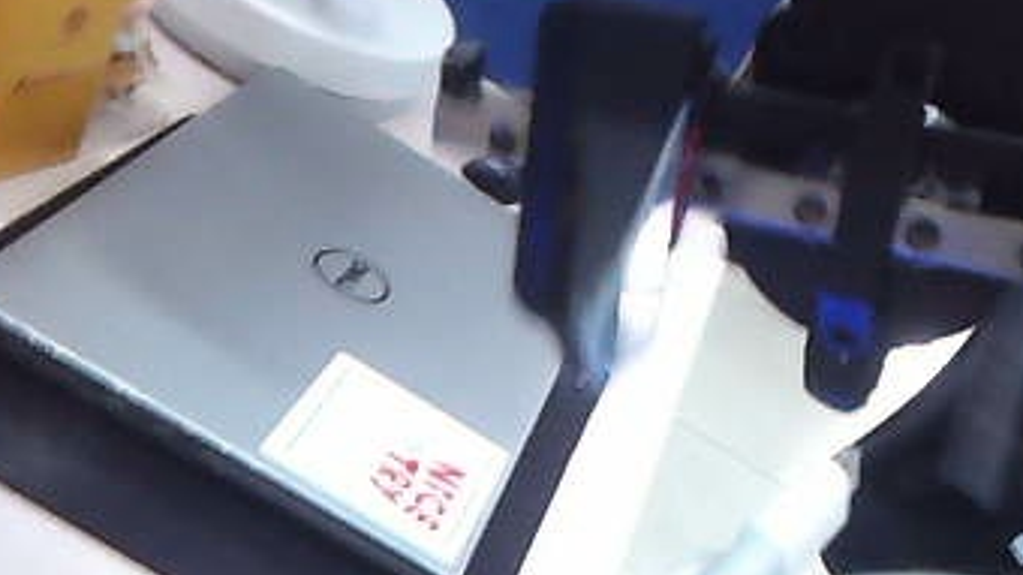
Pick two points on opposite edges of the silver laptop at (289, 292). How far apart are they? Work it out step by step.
True span ~ 22.7 cm
Opposite edges: (107, 181), (526, 437)
Apparent span = sqrt((526 - 107)**2 + (437 - 181)**2) = 491 px
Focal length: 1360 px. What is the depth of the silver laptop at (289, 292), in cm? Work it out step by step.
Depth = focal length * true span / apparent span = 1360 * 22.7 / 491 = 62.9 cm
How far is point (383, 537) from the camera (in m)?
0.55
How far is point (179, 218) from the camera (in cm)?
64.1
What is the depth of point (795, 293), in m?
0.26
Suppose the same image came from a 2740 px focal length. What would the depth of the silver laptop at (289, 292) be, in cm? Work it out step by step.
Depth = focal length * true span / apparent span = 2740 * 22.7 / 491 = 126.7 cm
